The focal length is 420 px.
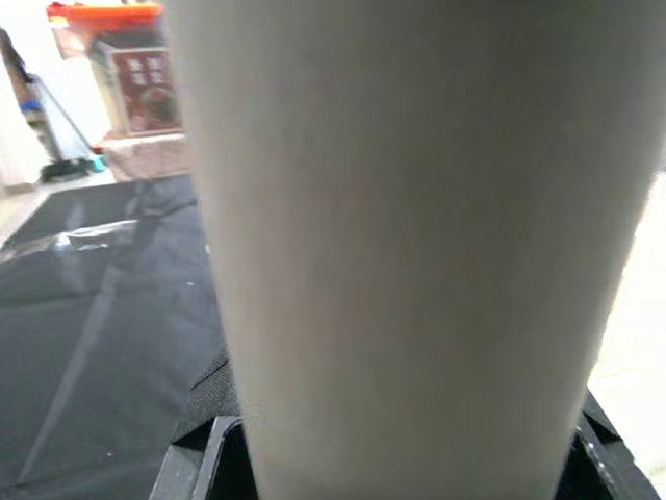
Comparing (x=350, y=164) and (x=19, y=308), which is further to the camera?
(x=19, y=308)

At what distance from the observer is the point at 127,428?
0.30m

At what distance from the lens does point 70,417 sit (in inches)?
12.62

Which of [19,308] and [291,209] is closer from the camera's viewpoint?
[291,209]

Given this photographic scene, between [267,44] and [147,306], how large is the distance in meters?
0.45

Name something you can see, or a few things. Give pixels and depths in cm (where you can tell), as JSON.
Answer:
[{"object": "red box", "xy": [146, 88]}, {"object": "black sheet", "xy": [95, 303], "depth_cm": 46.2}, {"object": "pale table leg", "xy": [415, 239], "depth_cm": 4.5}]

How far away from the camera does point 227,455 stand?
6.4 centimetres

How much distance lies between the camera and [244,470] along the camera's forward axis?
66mm

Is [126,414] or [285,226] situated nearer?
[285,226]

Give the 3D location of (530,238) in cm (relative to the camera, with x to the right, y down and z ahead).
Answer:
(2.2, -0.1, 4.5)

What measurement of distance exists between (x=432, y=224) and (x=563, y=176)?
0.047 feet

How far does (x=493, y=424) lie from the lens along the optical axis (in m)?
0.06

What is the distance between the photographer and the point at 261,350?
2.23 inches

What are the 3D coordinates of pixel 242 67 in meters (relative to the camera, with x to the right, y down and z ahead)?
(-0.009, -0.018, 0.042)

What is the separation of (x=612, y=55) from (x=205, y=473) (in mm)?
71

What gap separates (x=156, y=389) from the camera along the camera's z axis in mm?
336

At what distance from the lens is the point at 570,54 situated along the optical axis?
3.9cm

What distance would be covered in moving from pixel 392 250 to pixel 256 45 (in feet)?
0.08
